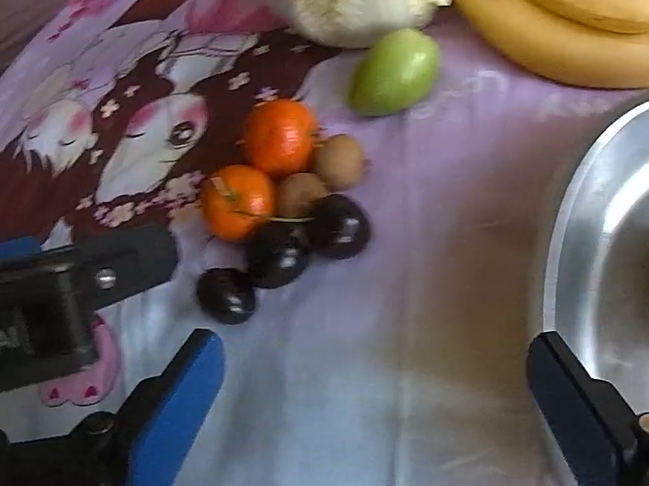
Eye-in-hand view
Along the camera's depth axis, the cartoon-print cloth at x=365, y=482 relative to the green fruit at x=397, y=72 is closer.
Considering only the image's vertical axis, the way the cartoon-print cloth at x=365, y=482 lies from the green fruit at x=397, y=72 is down.
